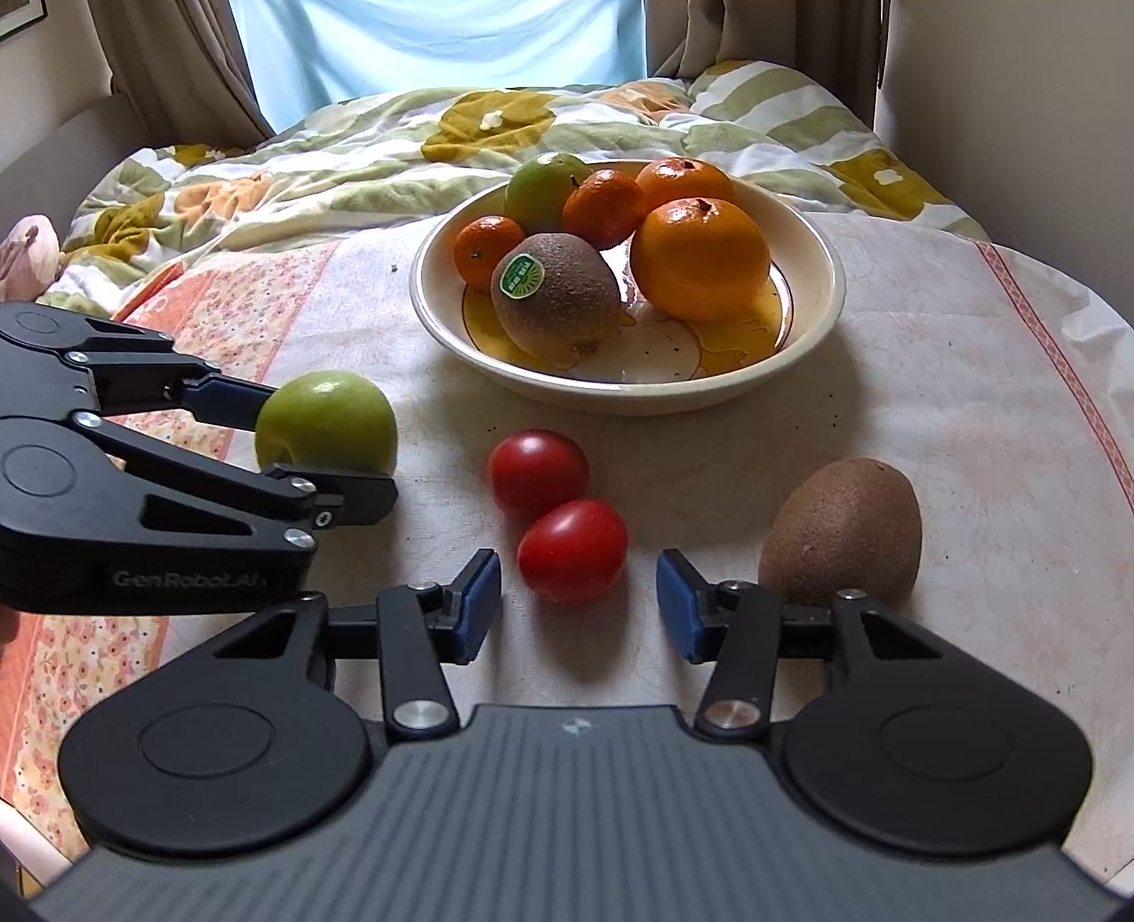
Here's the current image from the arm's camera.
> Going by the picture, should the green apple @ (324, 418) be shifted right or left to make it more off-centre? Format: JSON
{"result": "left"}
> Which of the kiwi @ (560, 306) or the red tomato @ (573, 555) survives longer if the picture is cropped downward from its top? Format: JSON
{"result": "the red tomato"}
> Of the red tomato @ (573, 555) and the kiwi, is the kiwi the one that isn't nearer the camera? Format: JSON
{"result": "yes"}
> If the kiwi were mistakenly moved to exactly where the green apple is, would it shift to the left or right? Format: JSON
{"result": "left"}
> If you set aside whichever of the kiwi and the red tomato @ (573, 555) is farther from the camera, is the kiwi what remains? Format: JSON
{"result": "no"}
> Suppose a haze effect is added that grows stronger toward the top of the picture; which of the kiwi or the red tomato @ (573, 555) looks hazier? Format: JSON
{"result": "the kiwi"}
